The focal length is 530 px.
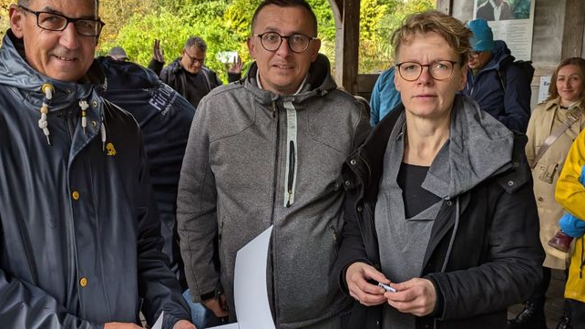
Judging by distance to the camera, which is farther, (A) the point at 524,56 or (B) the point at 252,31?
(A) the point at 524,56

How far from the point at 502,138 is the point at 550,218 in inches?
105

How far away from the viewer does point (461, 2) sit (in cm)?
812

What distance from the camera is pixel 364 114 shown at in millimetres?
2179

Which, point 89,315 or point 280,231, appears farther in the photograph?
point 280,231

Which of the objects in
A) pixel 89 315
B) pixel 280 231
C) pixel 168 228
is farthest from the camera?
pixel 168 228

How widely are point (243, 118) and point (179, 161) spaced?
21.9 inches

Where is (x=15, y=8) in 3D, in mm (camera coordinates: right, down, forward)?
(-732, -411, 1386)

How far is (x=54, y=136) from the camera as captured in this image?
1366mm

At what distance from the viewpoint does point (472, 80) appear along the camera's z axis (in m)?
4.56

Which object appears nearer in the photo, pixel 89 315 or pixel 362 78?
pixel 89 315

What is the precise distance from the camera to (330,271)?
6.64 feet

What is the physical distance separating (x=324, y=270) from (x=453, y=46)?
921mm

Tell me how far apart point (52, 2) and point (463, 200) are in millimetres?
1292

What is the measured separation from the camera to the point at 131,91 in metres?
2.33

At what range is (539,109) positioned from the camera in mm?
4175

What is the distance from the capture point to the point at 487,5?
7694mm

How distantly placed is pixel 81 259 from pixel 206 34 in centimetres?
1814

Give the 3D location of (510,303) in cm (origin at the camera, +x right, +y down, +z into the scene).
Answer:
(67, 43, 165)

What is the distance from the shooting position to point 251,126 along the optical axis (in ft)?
6.78

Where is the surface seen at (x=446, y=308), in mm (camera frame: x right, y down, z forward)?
(447, 418, 1546)

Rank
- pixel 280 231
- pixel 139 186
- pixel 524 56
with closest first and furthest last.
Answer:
pixel 139 186 → pixel 280 231 → pixel 524 56

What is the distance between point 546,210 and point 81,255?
11.8 feet
